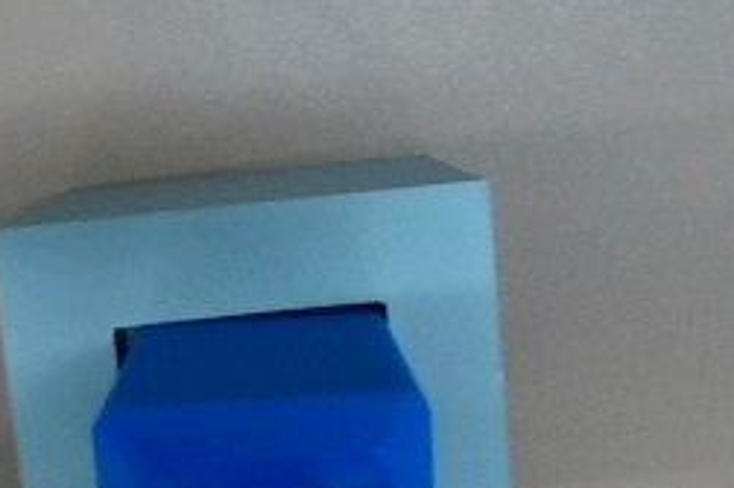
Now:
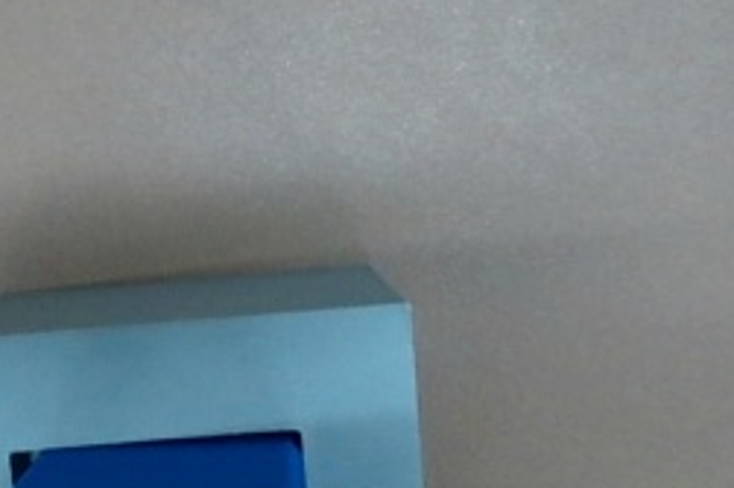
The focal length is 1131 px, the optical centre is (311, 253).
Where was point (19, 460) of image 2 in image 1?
[121, 335]
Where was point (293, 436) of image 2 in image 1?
[379, 308]
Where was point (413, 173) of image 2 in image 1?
[466, 64]
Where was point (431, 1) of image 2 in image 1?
out of view
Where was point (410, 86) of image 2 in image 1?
out of view
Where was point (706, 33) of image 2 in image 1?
out of view
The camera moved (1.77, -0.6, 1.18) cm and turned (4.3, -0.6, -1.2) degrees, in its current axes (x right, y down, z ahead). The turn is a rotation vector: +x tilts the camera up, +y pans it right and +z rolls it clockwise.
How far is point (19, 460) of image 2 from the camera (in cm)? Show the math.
Same point in image 1: (121, 335)
Lens distortion: small
Without the rotation = (121, 335) rotated by (-4.3, 0.6, 1.2) degrees = (129, 417)
Disparity in x = 129 − 19 = 110 px
Pixels from centre = 129 − 311 = -182 px
Depth = (focal length × move right − pixels from centre × move ahead) / disparity = (1131 × 1.77 − (-182) × 1.18) / 110 = (2001.87 − (-214.76)) / 110 = 2216.63 / 110 = 20.2 cm
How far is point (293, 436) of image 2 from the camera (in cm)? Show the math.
Same point in image 1: (379, 308)
Lens distortion: small
Without the rotation = (379, 308) rotated by (-4.3, 0.6, 1.2) degrees = (389, 395)
Disparity in x = 389 − 293 = 96 px
Pixels from centre = 389 − 311 = 78 px
Depth = (focal length × move right − pixels from centre × move ahead) / disparity = (1131 × 1.77 − 78 × 1.18) / 96 = (2001.87 − 92.04) / 96 = 1909.83 / 96 = 19.9 cm
